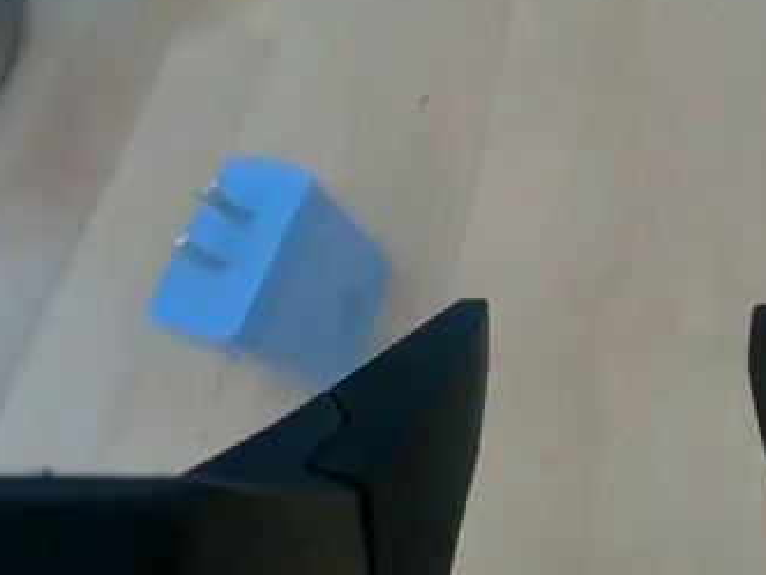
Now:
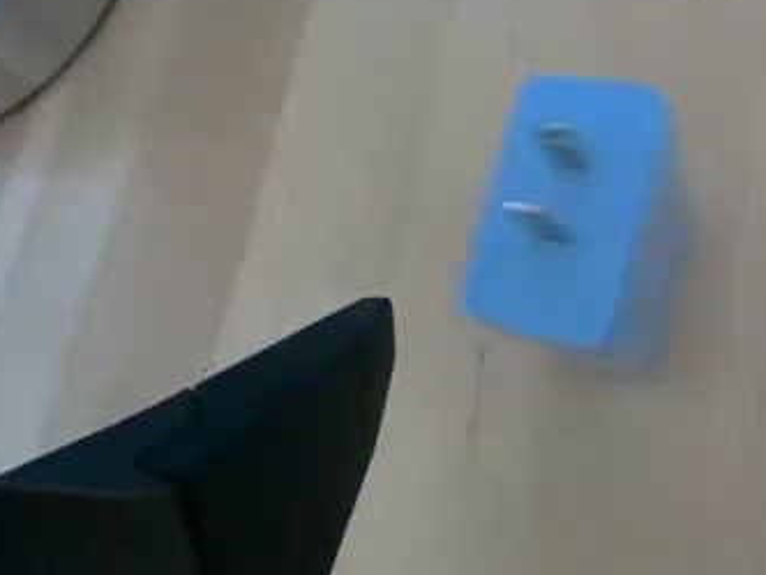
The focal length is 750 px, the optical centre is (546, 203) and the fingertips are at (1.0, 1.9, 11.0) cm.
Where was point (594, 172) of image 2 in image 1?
[253, 221]
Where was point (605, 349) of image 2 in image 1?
[247, 344]
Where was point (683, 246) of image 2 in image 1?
[361, 286]
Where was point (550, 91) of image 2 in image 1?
[239, 165]
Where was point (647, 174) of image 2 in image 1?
[293, 223]
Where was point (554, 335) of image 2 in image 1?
[207, 333]
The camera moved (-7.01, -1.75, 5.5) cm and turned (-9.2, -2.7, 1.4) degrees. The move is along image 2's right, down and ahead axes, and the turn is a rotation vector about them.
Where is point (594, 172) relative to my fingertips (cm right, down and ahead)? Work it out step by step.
In image 1: (253, 221)
Lens distortion: small
Corrected for the turn = (253, 221) rotated by (9.2, 2.7, -1.4) degrees = (290, 107)
Disparity in x = 290 - 594 = -304 px
Pixels from centre = 290 - 546 = -256 px
Depth = (focal length * move right - pixels from centre * move ahead) / disparity = (750 * (-7.01) - (-256) * 5.5) / (-304) = (-5257.5 - (-1408)) / (-304) = -3849.5 / (-304) = 12.7 cm
Right of the camera = (x - centre x) * depth / focal length = (594 - 546) * 12.7 / 750 = 0.8 cm
Down from the camera = (y - centre y) * depth / focal length = (172 - 203) * 12.7 / 750 = -0.5 cm
From the fingertips = (right, down, depth) - fingertips = (0.8, -0.5, 12.7) - (1.0, 1.9, 11.0) = (-0.2, -2.4, 1.7) cm
Would the fingertips close on that exact spot? no
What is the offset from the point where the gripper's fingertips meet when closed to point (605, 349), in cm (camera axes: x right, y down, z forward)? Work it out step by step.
In image 1: (247, 344)
Lens distortion: small
Corrected for the turn = (247, 344) rotated by (9.2, 2.7, -1.4) degrees = (294, 227)
Disparity in x = 294 - 605 = -311 px
Pixels from centre = 294 - 546 = -252 px
Depth = (focal length * move right - pixels from centre * move ahead) / disparity = (750 * (-7.01) - (-252) * 5.5) / (-311) = (-5257.5 - (-1386)) / (-311) = -3871.5 / (-311) = 12.4 cm
Right of the camera = (x - centre x) * depth / focal length = (605 - 546) * 12.4 / 750 = 1.0 cm
Down from the camera = (y - centre y) * depth / focal length = (349 - 203) * 12.4 / 750 = 2.4 cm
From the fingertips = (right, down, depth) - fingertips = (1.0, 2.4, 12.4) - (1.0, 1.9, 11.0) = (0.0, 0.5, 1.4) cm
Would the fingertips close on that exact spot? maybe
